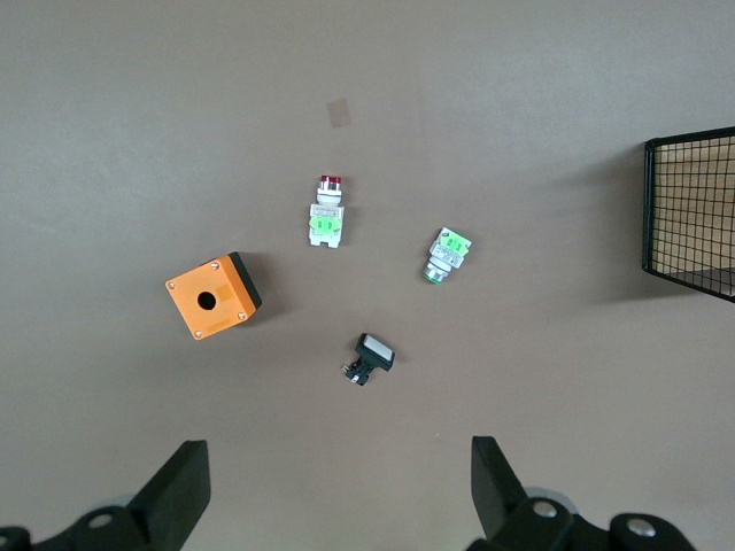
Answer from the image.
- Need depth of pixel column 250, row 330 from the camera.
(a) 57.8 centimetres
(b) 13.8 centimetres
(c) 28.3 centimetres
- a
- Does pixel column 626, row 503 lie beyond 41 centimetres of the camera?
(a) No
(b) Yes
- b
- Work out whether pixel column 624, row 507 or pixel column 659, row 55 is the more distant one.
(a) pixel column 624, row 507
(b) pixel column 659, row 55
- a
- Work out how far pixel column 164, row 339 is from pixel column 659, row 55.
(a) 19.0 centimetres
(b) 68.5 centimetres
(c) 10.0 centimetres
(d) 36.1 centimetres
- b
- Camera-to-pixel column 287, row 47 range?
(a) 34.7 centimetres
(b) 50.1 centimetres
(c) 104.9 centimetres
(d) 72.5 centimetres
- b
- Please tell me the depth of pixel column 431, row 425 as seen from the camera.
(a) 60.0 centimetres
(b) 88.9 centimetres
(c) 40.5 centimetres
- a
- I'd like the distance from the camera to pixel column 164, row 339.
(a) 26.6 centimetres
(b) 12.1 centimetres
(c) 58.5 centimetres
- c
